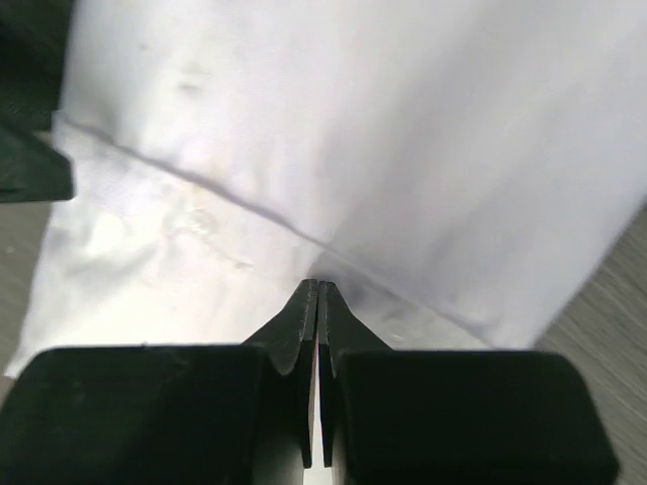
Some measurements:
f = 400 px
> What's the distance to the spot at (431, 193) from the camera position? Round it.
15 cm
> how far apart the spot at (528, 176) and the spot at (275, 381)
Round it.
13 cm
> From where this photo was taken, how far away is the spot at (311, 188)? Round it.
15 cm
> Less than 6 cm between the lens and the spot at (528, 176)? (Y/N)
N
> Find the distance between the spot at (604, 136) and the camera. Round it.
14 cm
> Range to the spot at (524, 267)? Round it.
15 cm
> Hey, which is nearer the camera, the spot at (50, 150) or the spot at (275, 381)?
the spot at (275, 381)
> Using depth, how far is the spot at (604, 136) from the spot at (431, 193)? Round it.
6 cm
